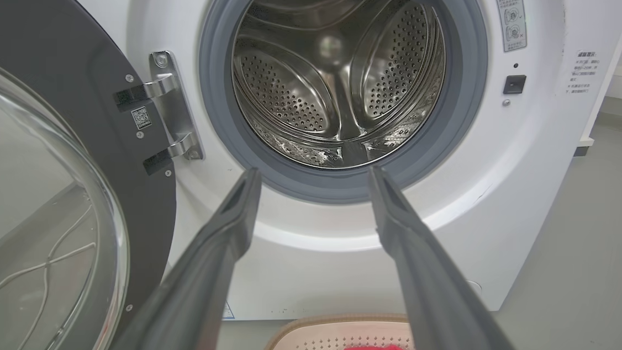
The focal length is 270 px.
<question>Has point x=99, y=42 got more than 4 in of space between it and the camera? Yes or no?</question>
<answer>Yes</answer>
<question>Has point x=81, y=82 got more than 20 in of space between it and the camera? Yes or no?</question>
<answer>No</answer>
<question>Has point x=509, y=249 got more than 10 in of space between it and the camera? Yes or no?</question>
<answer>Yes</answer>
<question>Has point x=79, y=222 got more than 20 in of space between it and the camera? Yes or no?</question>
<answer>No</answer>
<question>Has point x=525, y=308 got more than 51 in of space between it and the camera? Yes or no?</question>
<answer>No</answer>
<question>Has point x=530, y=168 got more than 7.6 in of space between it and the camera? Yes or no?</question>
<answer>Yes</answer>
